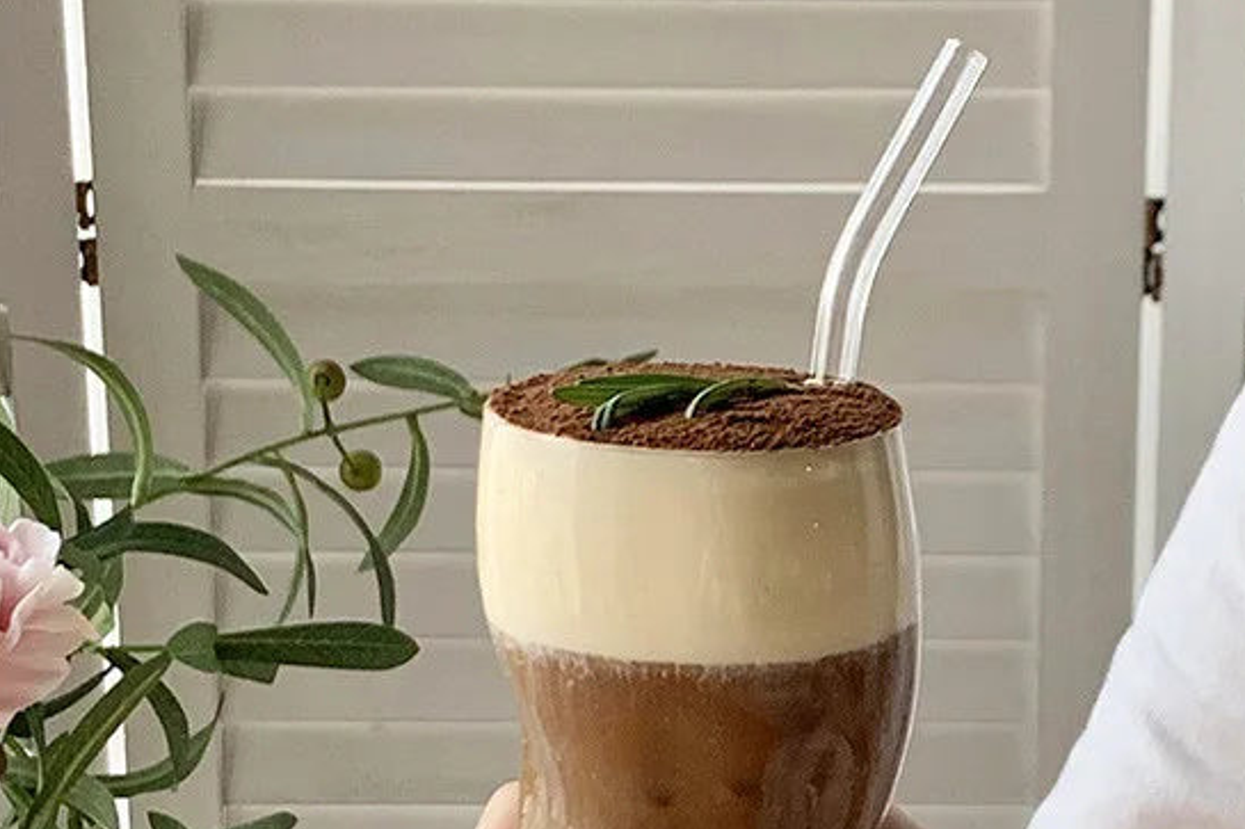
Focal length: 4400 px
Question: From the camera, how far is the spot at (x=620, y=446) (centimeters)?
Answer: That's 74.1 cm.

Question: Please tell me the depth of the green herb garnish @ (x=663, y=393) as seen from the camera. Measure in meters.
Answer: I'd say 0.754 m.

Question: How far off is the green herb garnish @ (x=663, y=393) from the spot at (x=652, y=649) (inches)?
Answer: That's roughly 1.7 in.

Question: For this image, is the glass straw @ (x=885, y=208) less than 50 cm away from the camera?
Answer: nope

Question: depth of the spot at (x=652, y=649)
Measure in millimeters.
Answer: The camera is 752 mm from the spot at (x=652, y=649).

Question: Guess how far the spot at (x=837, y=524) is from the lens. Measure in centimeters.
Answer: Approximately 74.8 cm.

